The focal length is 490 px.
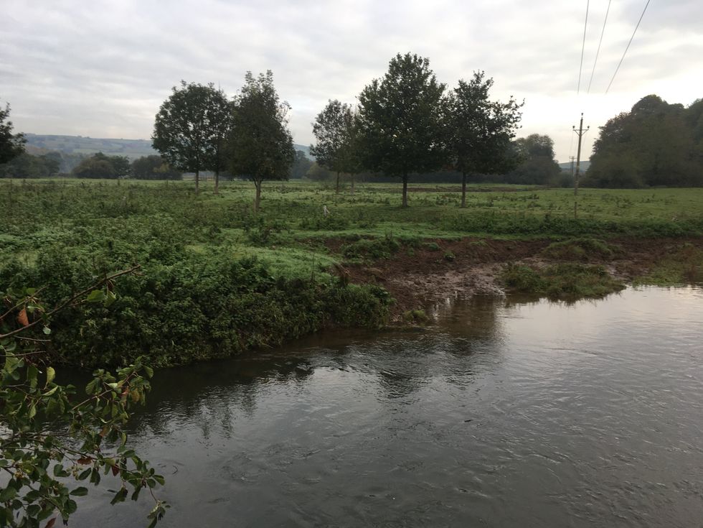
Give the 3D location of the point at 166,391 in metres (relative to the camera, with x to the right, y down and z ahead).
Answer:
(-3.71, 2.55, 9.88)

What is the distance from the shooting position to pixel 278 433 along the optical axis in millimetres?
8273

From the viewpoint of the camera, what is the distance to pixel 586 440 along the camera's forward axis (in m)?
7.97

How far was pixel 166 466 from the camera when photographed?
23.9 feet

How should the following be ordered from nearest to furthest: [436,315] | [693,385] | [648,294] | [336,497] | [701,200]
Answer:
[336,497] < [693,385] < [436,315] < [648,294] < [701,200]

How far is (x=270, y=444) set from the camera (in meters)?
7.93

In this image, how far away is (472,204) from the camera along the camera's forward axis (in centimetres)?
3659

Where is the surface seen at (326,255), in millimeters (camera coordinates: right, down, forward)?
(-956, -323, 18453)

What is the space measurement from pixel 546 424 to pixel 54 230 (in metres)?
15.8

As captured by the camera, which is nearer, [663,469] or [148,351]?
[663,469]

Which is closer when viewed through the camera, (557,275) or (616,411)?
(616,411)

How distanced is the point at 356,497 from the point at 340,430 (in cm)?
181

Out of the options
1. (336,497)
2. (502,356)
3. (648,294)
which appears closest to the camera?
(336,497)

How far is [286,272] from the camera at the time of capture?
1471cm

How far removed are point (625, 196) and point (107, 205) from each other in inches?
1715

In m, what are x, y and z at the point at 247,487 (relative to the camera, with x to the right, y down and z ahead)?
(-1.45, 3.11, 6.85)

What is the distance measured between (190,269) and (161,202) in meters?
18.8

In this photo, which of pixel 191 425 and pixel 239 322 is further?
pixel 239 322

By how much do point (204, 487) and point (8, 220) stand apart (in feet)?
51.2

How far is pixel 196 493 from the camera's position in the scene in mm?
6695

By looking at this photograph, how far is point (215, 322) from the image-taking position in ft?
39.0

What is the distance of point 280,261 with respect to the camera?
15.6 meters

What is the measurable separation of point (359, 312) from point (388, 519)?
28.1ft
